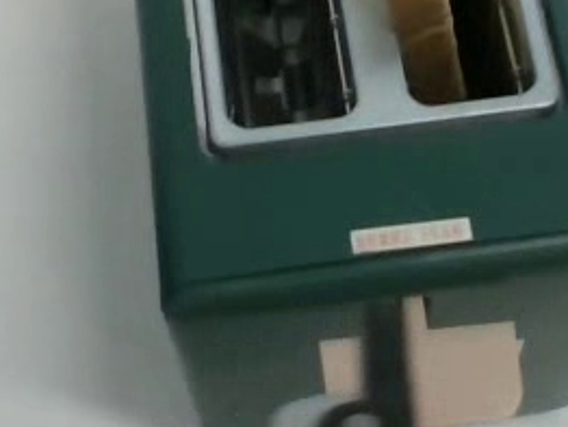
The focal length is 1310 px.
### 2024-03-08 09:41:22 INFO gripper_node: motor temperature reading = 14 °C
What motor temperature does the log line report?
14 °C

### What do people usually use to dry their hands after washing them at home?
A towel

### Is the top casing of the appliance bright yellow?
No, the top casing is dark green.

### Distance of point (298,33) from the lens? No need to be exact.
It's about 466 mm away.

### Report the depth value at point (150,261). No need to be exact.
Approximately 497 mm.

### For this image, determine the depth of point (486,330). No need to be exact.
Its depth is about 330 mm.

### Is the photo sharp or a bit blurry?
It is a bit blurry, with little fine detail visible.

### Camera-to-spot at (439,365) range? No need to be exact.
Roughly 327 mm.

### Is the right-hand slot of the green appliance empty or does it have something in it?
It has something in it.

